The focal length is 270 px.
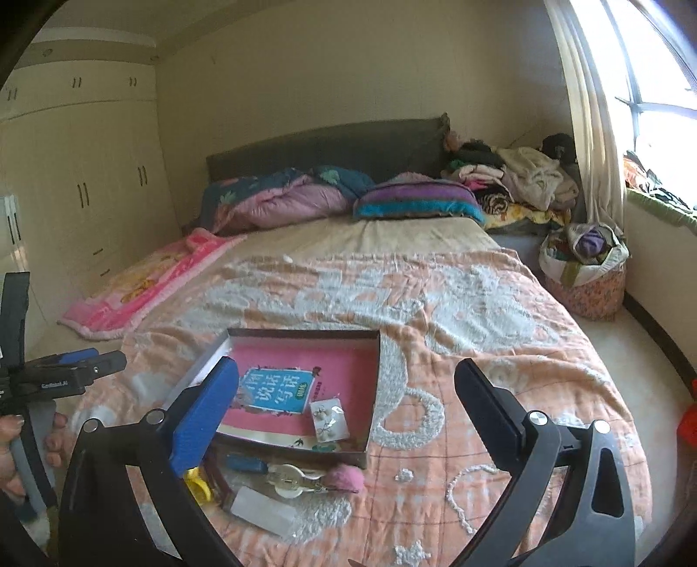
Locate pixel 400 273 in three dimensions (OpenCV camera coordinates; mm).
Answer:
(143, -34, 704)

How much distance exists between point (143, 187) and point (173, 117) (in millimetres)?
844

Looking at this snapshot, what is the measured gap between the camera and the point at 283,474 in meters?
0.228

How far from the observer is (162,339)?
0.511 metres

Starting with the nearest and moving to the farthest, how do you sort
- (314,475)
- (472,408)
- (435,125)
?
(472,408) → (314,475) → (435,125)

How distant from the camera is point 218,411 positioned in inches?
3.44

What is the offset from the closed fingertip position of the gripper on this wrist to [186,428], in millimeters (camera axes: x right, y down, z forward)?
(-51, 8, -65)

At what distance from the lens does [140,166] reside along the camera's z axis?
6.340 feet

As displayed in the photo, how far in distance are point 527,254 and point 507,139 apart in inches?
44.88

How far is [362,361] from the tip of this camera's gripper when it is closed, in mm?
302

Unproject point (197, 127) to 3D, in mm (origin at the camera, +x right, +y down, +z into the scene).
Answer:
(-1522, -1628, 2065)

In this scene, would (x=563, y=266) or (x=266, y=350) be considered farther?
(x=563, y=266)

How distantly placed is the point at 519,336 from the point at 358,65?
7.912 feet

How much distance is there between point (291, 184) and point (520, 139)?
1.911 m

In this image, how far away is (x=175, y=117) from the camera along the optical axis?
2.011 meters

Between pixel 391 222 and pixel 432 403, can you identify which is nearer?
pixel 432 403

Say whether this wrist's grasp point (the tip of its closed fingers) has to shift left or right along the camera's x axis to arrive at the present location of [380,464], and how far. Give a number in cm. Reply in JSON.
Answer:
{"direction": "right", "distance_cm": 3.7}

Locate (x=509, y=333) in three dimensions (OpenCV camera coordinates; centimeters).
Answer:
(29.3, 8.4, 40.9)

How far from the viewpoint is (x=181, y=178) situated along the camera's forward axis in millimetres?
2313

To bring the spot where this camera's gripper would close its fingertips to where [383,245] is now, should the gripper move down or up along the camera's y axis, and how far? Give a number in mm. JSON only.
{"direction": "up", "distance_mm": 179}

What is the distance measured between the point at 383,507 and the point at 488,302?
0.453 metres

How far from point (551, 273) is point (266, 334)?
142.6 centimetres

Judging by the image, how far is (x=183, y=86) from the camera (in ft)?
6.100

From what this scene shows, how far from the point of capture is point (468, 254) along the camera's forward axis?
71.9cm

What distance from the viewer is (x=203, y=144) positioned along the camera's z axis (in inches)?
84.32

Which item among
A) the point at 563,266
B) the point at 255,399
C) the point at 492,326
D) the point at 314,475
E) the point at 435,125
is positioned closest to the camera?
the point at 314,475

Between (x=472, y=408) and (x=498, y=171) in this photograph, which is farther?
(x=498, y=171)
